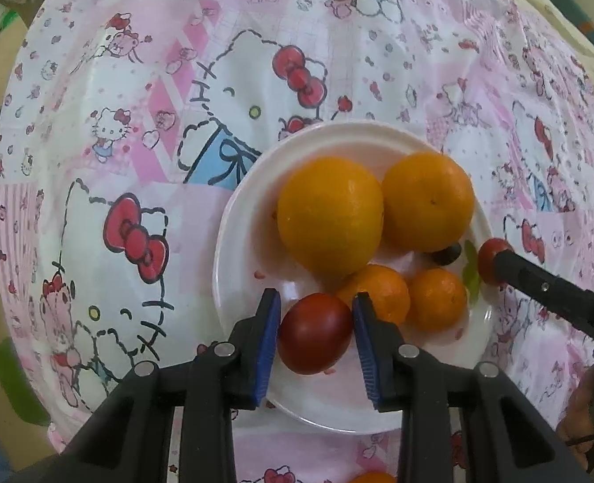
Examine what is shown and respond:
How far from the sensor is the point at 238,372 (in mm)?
73

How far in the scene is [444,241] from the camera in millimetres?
146

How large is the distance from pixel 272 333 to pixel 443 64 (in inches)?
11.33

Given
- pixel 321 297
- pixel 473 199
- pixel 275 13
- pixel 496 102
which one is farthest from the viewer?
pixel 496 102

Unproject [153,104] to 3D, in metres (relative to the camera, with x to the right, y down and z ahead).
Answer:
(-0.091, -0.084, 0.137)

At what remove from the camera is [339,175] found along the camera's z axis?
0.12 meters

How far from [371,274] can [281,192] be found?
6.2 cm

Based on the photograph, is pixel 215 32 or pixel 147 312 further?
pixel 215 32

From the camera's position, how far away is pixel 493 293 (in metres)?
0.16

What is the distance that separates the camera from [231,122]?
0.508 feet

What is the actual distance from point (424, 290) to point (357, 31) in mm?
209

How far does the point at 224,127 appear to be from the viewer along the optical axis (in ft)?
0.50

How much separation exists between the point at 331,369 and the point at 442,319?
75mm

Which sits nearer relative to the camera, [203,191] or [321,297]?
[321,297]

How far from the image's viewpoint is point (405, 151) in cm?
17.2

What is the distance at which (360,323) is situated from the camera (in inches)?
3.81

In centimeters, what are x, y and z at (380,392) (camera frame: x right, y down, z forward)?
(2.2, 4.1, 6.3)

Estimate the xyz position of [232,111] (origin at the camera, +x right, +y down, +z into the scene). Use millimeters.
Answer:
(-42, -82, 156)

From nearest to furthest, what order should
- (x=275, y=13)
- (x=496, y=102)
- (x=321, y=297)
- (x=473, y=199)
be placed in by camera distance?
(x=321, y=297)
(x=473, y=199)
(x=275, y=13)
(x=496, y=102)

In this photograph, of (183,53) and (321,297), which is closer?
(321,297)

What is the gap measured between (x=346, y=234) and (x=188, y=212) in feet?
0.28

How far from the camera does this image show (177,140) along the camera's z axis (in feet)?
0.47

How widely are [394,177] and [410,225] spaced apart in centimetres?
3.0
